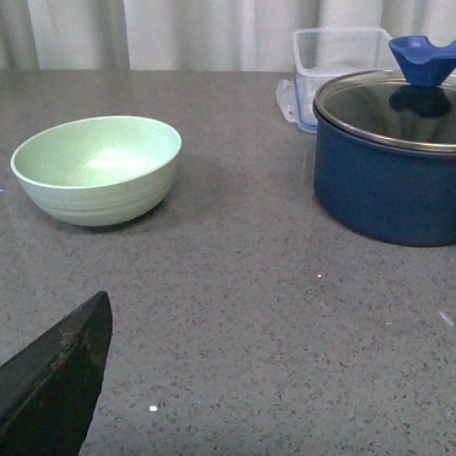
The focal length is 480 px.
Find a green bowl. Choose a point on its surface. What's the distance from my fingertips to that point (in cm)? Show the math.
Where the fingertips would meet: pixel (299, 305), depth ≈ 10.0 cm
Green bowl: pixel (100, 169), depth ≈ 44.9 cm
Ahead = object depth − fingertip depth = 44.9 − 10.0 = 34.9 cm
Right of the fingertips ≈ -15.8 cm
Down from the fingertips ≈ -4.8 cm
Distance = √(ahead² + right² + down²) = √(34.9² + (-15.8)² + (-4.8)²) = 38.6 cm
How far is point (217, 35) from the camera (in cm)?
76.3
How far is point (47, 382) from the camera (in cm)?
7.4
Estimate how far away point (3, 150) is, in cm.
52.0
